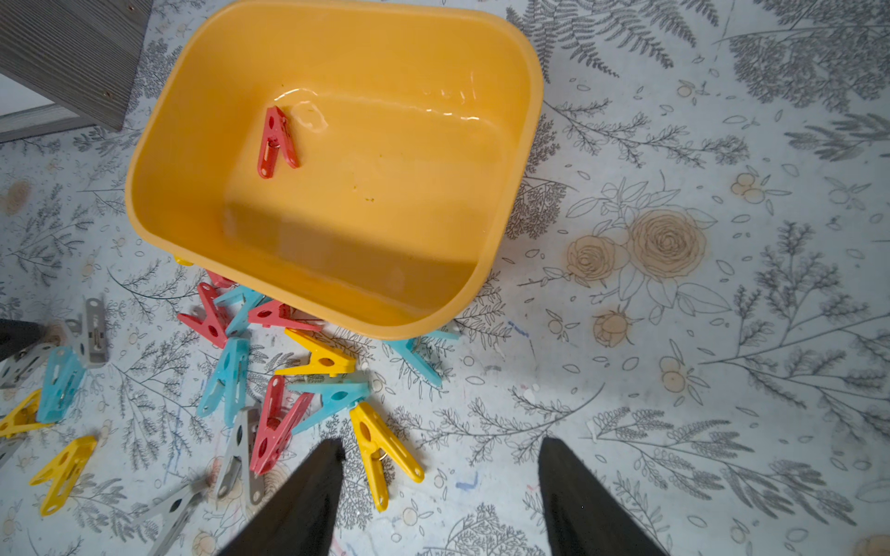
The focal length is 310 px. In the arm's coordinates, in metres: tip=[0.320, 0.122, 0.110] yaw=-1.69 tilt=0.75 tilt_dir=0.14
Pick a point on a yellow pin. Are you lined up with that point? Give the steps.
Yellow pin: pixel (375, 437)
Where the gripper would land, going straight down: (479, 412)
Gap right in the image ≈ -0.061 m
Gap up in the image ≈ -0.013 m
Image right, in the arm's axes = (cos(yaw), sin(yaw)) = (cos(-1.69), sin(-1.69)) = (-0.119, -0.993)
Image up, in the arm's axes = (-sin(yaw), cos(yaw)) = (0.993, -0.119)
Move = gap right × image right + gap up × image up = -0.061 × (-0.119, -0.993) + (-0.013) × (0.993, -0.119) = (-0.006, 0.062) m
Target = tip + move = (0.320, 0.122) + (-0.006, 0.062) = (0.314, 0.184) m
Length of the move = √((-0.006)² + 0.062²) = 0.062 m
Lined up (within 0.02 m)? 0.062 ≥ 0.02, so no
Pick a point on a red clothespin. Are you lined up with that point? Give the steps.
Red clothespin: pixel (276, 134)
Where the gripper would land, going straight down: (479, 412)
Gap right in the image ≈ -0.155 m
Gap up in the image ≈ 0.190 m
Image right, in the arm's axes = (cos(yaw), sin(yaw)) = (cos(-1.69), sin(-1.69)) = (-0.119, -0.993)
Image up, in the arm's axes = (-sin(yaw), cos(yaw)) = (0.993, -0.119)
Move = gap right × image right + gap up × image up = -0.155 × (-0.119, -0.993) + 0.190 × (0.993, -0.119) = (0.207, 0.131) m
Target = tip + move = (0.320, 0.122) + (0.207, 0.131) = (0.527, 0.253) m
Length of the move = √(0.207² + 0.131²) = 0.245 m
Lined up (within 0.02 m)? 0.245 ≥ 0.02, so no
